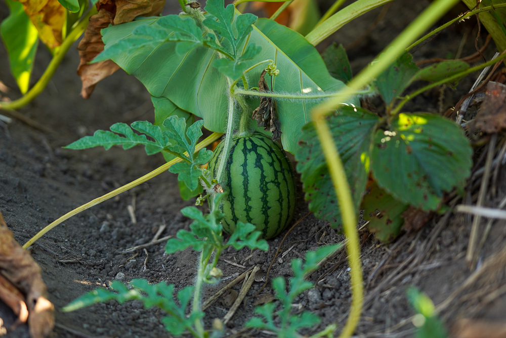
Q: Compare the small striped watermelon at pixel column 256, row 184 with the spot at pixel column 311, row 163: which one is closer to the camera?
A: spot at pixel column 311, row 163
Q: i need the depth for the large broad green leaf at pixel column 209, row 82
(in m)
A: 0.513
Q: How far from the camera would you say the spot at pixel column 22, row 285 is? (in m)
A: 0.356
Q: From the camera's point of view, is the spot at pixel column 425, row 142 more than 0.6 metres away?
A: Nope
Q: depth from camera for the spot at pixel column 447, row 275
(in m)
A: 0.338
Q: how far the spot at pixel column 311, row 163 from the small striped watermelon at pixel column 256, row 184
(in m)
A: 0.094
